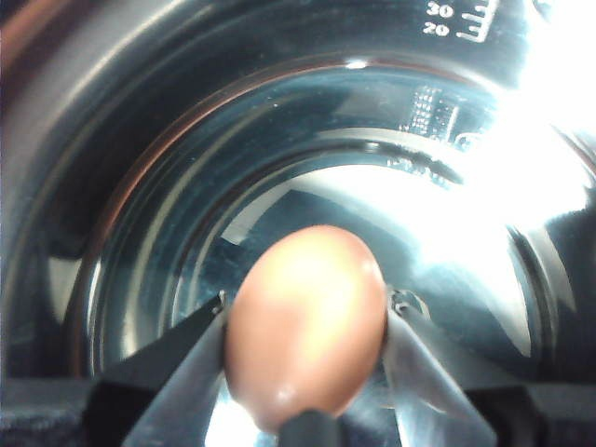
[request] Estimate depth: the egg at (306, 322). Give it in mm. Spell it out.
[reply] one hundred three millimetres
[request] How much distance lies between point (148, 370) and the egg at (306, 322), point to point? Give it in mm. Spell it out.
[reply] thirty-eight millimetres
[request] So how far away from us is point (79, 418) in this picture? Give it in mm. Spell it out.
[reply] eighty-one millimetres
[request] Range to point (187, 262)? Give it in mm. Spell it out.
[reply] one hundred sixty-one millimetres
